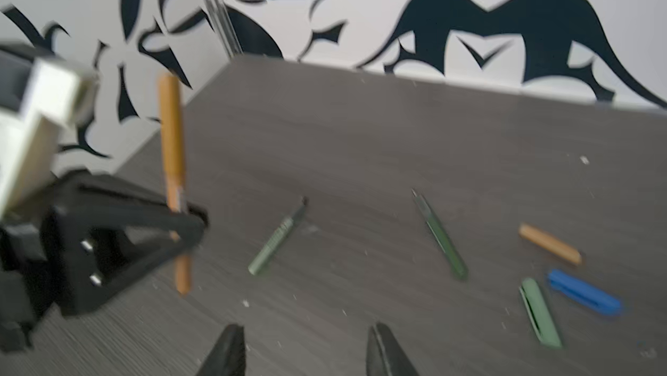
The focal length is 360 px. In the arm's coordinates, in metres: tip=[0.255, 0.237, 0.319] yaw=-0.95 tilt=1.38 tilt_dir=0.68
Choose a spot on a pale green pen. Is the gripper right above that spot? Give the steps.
Pale green pen: at (276, 242)
Spot straight below the gripper: below the picture
Error right in the picture ~ -0.121 m
Error up in the picture ~ 0.252 m
Picture right, in the arm's axes = (cos(yaw), sin(yaw)) = (cos(-0.95), sin(-0.95)) = (0.582, -0.813)
Picture up, in the arm's axes = (-sin(yaw), cos(yaw)) = (0.813, 0.582)
Move = error right * picture right + error up * picture up = -0.121 * (0.582, -0.813) + 0.252 * (0.813, 0.582) = (0.134, 0.245) m
Target = tip + move = (0.255, 0.237) + (0.134, 0.245) = (0.389, 0.482) m
Distance to move = sqrt(0.134**2 + 0.245**2) = 0.279 m
Lined up (within 0.02 m)? 0.279 >= 0.02, so no
